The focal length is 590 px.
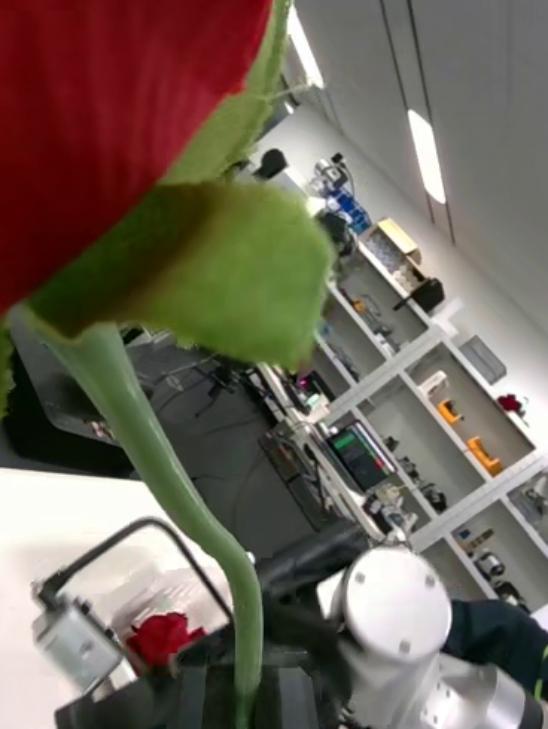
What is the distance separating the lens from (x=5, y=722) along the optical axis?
1.492 feet

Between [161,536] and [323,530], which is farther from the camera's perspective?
[161,536]

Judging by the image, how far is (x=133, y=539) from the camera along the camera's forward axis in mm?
827

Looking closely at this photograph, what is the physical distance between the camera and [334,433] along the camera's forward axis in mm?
3446

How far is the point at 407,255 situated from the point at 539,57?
8.755 feet

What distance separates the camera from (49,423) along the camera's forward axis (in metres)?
2.065

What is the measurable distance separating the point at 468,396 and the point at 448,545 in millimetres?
1366

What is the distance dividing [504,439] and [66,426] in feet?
13.876

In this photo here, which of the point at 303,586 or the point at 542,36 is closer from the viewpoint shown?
the point at 303,586

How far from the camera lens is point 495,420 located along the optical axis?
209.84 inches

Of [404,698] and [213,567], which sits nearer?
[404,698]

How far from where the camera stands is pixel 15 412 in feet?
7.001

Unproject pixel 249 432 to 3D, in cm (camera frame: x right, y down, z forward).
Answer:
(-21.7, 59.0, 503.7)

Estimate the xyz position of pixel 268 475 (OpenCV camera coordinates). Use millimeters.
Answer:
(-45, 891, 4650)

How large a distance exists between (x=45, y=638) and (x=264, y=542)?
11.059ft

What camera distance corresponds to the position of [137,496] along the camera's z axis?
932mm

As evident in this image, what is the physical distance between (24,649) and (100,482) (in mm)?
346

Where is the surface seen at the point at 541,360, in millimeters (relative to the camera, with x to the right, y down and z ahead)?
(2470, -29, 5524)

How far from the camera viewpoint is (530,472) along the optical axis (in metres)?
5.032

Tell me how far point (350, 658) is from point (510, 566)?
520.6 centimetres

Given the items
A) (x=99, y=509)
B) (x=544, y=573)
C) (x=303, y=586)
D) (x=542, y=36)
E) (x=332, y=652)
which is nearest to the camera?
(x=332, y=652)

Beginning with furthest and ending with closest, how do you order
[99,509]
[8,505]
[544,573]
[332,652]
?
[544,573] → [99,509] → [8,505] → [332,652]

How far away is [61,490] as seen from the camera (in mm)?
758
